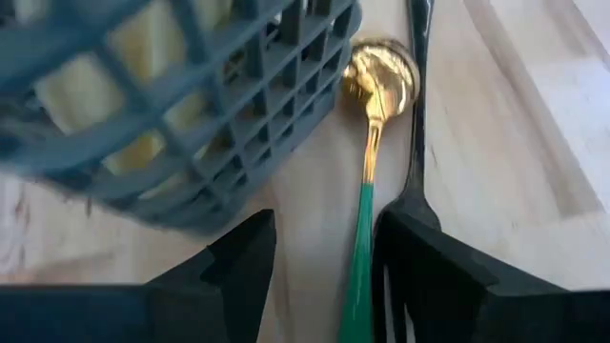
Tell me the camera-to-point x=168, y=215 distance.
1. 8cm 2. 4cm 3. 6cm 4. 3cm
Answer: 1
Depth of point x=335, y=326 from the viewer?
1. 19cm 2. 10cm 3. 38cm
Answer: 2
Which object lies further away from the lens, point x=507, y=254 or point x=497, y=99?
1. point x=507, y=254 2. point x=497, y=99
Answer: 2
